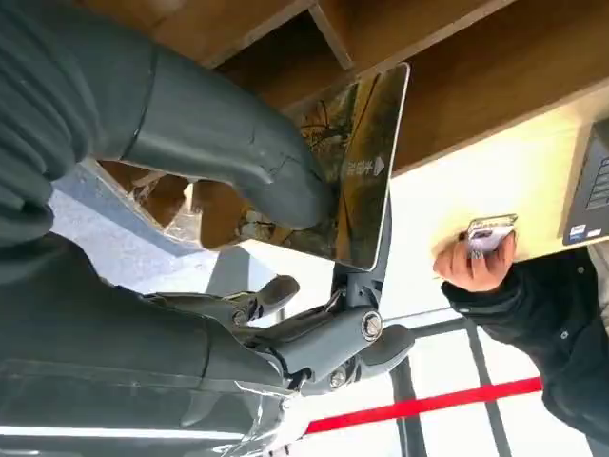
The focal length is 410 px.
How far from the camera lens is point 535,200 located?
1.409ft

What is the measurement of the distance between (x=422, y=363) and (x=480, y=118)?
3.534m

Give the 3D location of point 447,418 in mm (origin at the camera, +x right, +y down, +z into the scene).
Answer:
(1061, 1407, 2946)

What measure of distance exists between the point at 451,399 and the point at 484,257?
3.325 ft

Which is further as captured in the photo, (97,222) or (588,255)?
(97,222)

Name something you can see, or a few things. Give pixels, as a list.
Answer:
- glossy card (359, 171)
- brown divider box (468, 86)

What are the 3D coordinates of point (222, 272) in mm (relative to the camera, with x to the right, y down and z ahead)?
(-273, 149, 1412)

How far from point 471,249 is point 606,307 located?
34.6 cm

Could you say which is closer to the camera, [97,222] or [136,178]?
[136,178]

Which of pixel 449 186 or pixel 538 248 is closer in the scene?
pixel 449 186

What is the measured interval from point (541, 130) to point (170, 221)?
0.987 ft

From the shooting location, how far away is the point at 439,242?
51.0 cm

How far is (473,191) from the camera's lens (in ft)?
1.325

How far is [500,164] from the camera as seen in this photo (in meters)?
0.364

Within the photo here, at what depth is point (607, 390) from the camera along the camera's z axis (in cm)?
63.7

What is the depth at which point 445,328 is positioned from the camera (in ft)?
10.920

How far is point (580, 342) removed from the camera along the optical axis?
65.0 centimetres

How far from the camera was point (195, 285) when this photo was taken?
237.9 cm
